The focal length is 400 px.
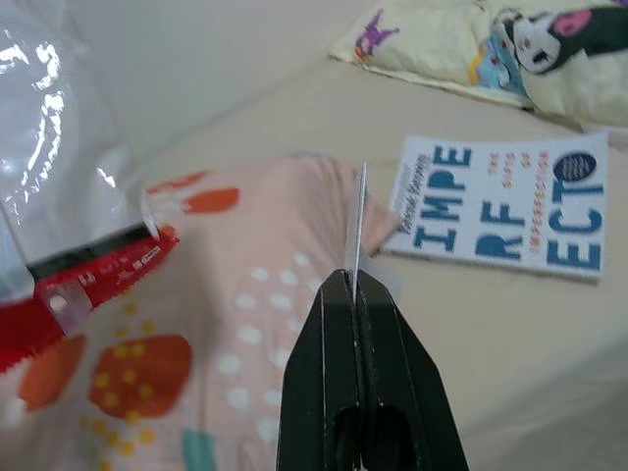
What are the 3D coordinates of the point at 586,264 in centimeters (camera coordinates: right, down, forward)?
(25.8, 3.4, 36.8)

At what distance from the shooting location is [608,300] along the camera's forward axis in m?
0.356

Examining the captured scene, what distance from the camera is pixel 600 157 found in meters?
0.402

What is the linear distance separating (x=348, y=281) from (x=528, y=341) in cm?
32.8

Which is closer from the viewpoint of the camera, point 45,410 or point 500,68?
point 45,410

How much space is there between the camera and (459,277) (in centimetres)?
41.5

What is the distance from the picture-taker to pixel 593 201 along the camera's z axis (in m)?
0.389

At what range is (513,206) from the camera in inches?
16.61

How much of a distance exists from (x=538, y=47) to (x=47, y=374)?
71.2 centimetres

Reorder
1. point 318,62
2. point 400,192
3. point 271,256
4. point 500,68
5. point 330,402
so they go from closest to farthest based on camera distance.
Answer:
point 330,402, point 271,256, point 400,192, point 500,68, point 318,62

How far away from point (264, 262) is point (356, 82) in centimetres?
64.9

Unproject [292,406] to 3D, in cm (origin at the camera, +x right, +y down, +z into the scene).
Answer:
(-0.3, 3.0, 6.6)

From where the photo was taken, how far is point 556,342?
13.69 inches

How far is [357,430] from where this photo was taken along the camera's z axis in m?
0.069

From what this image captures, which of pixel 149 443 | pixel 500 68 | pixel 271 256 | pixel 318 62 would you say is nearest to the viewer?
pixel 149 443

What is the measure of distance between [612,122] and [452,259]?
0.294 meters

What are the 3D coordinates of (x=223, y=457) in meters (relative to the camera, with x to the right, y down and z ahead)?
(-0.057, 0.145, 0.246)

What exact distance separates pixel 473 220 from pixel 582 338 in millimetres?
150

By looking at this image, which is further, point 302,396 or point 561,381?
point 561,381

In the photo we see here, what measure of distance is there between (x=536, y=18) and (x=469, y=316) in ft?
1.612

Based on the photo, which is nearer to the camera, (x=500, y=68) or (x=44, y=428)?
(x=44, y=428)

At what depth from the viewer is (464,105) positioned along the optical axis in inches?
26.80

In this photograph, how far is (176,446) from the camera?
25.3 centimetres
